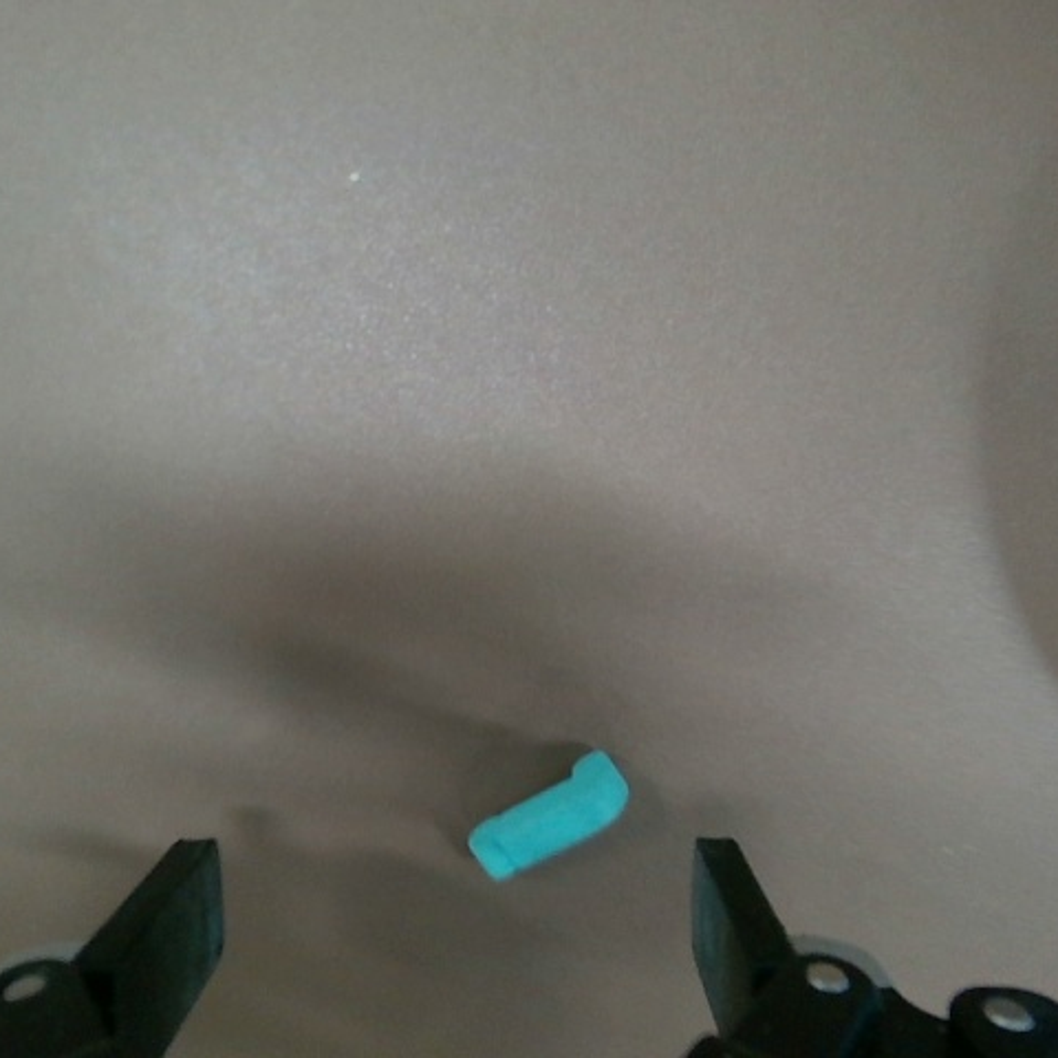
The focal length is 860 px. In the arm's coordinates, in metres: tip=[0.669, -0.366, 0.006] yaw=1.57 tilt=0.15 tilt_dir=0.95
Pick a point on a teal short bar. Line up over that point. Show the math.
Teal short bar: at (549, 818)
Going straight down, the gripper lands at: (454, 828)
Error right in the picture ≈ 0.019 m
Error up in the picture ≈ 0.006 m
Picture right, in the arm's axes = (cos(yaw), sin(yaw)) = (cos(1.57), sin(1.57)) = (0.001, 1.000)
Picture up, in the arm's axes = (-sin(yaw), cos(yaw)) = (-1.000, 0.001)
Move = error right × picture right + error up × picture up = 0.019 × (0.001, 1.000) + 0.006 × (-1.000, 0.001) = (-0.006, 0.019) m
Target = tip + move = (0.669, -0.366) + (-0.006, 0.019) = (0.663, -0.347) m
Distance to move = √((-0.006)² + 0.019²) = 0.01992 m
Lined up before moving (within 0.02 m)? 0.01992 < 0.02, so yes
